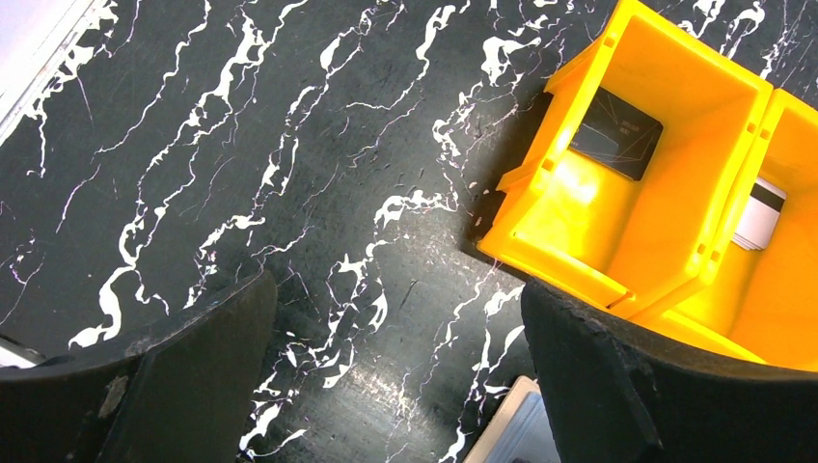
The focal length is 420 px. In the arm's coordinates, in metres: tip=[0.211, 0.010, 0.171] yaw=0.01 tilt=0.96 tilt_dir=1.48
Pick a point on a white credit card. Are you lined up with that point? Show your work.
White credit card: at (765, 202)
Going straight down, the gripper lands at: (366, 277)
Offset right in the picture ≈ 0.334 m
Offset up in the picture ≈ 0.063 m
Picture right, in the arm's axes = (cos(yaw), sin(yaw)) = (cos(0.01), sin(0.01)) = (1.000, 0.010)
Picture up, in the arm's axes = (-sin(yaw), cos(yaw)) = (-0.010, 1.000)
Move = offset right × picture right + offset up × picture up = 0.334 × (1.000, 0.010) + 0.063 × (-0.010, 1.000) = (0.333, 0.066) m
Goal = tip + move = (0.211, 0.010) + (0.333, 0.066) = (0.544, 0.076) m
Distance to move = √(0.333² + 0.066²) = 0.339 m
Lined up (within 0.02 m)? 0.339 ≥ 0.02, so no
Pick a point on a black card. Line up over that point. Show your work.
Black card: at (617, 134)
Going straight down, the gripper lands at: (366, 277)
Offset right in the picture ≈ 0.200 m
Offset up in the picture ≈ 0.114 m
Picture right, in the arm's axes = (cos(yaw), sin(yaw)) = (cos(0.01), sin(0.01)) = (1.000, 0.010)
Picture up, in the arm's axes = (-sin(yaw), cos(yaw)) = (-0.010, 1.000)
Move = offset right × picture right + offset up × picture up = 0.200 × (1.000, 0.010) + 0.114 × (-0.010, 1.000) = (0.199, 0.116) m
Goal = tip + move = (0.211, 0.010) + (0.199, 0.116) = (0.410, 0.126) m
Distance to move = √(0.199² + 0.116²) = 0.230 m
Lined up before moving (within 0.02 m)? 0.230 ≥ 0.02, so no
